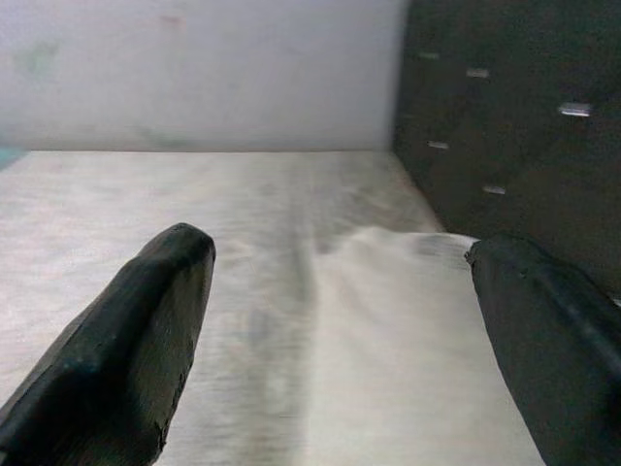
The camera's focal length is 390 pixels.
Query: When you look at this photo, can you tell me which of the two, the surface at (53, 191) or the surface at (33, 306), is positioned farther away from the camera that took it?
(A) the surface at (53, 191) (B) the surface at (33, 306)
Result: (A)
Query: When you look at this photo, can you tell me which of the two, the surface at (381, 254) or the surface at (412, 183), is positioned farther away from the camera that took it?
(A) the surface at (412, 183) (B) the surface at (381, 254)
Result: (A)
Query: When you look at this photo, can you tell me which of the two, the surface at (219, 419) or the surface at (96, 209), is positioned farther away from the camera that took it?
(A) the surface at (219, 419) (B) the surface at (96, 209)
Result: (B)
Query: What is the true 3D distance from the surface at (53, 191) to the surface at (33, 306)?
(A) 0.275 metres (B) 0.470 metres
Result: (B)
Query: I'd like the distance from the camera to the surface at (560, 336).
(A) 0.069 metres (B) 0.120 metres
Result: (A)
